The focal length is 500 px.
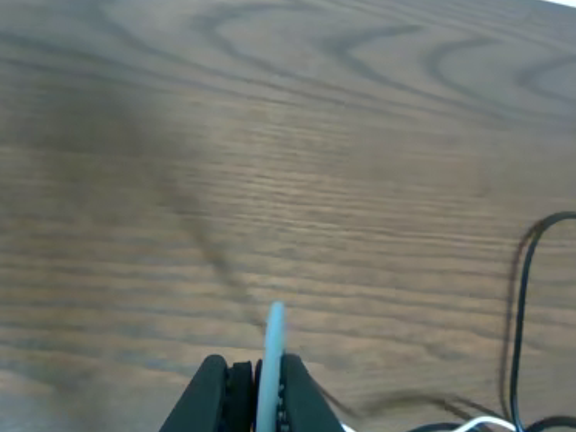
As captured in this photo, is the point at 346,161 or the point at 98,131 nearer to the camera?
the point at 98,131

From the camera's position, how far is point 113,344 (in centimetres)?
28.2

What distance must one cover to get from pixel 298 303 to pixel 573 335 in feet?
0.777

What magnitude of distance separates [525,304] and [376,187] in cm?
15.1

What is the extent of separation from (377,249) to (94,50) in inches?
9.53

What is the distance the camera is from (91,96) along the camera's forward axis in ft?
1.054

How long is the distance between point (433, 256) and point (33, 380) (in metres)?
0.281

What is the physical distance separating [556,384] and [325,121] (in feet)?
0.869

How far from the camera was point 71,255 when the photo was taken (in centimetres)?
28.8

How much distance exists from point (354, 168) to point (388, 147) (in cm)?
3.9

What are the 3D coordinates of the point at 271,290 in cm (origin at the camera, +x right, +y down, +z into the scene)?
(-1.2, 4.9, 32.8)

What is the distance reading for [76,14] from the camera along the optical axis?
334 mm

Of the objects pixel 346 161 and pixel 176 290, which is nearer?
pixel 176 290

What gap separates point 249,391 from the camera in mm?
87

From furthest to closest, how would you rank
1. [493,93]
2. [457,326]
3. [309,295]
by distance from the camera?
[493,93] → [457,326] → [309,295]

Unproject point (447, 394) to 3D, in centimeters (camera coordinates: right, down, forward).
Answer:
(10.9, 12.3, 35.5)

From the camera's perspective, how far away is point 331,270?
13.76 inches

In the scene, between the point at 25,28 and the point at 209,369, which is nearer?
the point at 209,369

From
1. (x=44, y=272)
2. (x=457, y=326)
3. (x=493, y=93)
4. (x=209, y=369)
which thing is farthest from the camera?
(x=493, y=93)

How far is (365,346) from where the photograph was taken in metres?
0.342

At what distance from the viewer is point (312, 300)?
33.7 cm

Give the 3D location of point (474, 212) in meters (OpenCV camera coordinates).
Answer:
(0.149, -0.003, 0.414)

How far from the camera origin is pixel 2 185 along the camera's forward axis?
0.930ft
